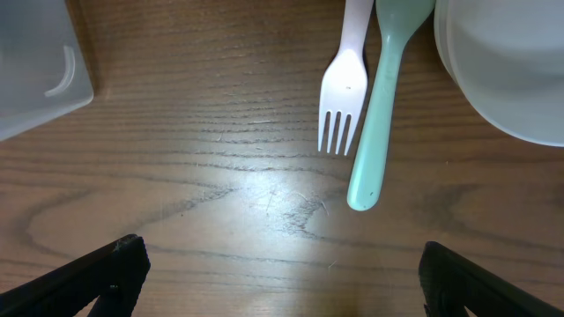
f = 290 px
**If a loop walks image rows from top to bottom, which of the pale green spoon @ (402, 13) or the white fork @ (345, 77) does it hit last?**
the white fork

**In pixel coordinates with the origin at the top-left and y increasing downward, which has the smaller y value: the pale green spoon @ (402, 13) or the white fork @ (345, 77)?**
the pale green spoon

